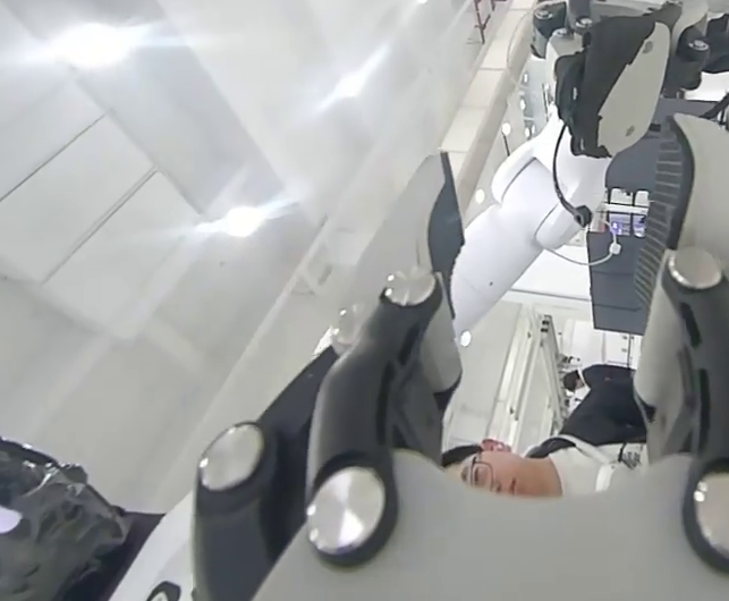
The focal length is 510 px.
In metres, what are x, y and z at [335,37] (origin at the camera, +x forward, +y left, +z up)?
(4.868, 0.355, 2.531)

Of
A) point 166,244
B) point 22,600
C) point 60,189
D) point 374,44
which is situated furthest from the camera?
point 374,44

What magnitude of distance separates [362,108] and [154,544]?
534.0 centimetres

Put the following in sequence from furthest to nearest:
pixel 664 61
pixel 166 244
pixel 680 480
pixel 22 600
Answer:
pixel 166 244
pixel 22 600
pixel 664 61
pixel 680 480

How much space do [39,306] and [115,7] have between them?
199.3 cm

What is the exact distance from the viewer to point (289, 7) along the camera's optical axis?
4.434 meters

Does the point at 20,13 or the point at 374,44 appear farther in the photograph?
the point at 374,44

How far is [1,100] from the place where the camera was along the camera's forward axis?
3.628 metres

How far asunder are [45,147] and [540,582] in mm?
4373

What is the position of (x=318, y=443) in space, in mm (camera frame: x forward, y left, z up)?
(80, 4, -17)

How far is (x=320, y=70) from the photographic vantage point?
4878 millimetres

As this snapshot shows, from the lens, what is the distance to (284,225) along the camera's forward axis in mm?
5287

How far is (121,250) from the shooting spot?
14.496 ft

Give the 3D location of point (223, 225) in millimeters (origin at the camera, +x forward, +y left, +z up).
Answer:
(4871, 1107, 689)

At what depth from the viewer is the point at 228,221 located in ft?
16.018

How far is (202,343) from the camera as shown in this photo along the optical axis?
202.49 inches

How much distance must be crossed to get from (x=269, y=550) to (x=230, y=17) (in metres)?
4.748

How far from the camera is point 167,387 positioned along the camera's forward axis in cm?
506.5

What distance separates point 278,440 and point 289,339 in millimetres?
5713

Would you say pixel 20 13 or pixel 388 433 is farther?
pixel 20 13

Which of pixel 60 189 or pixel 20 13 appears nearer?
pixel 20 13

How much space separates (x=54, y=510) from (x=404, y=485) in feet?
2.058

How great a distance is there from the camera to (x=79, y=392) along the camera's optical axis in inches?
181.77
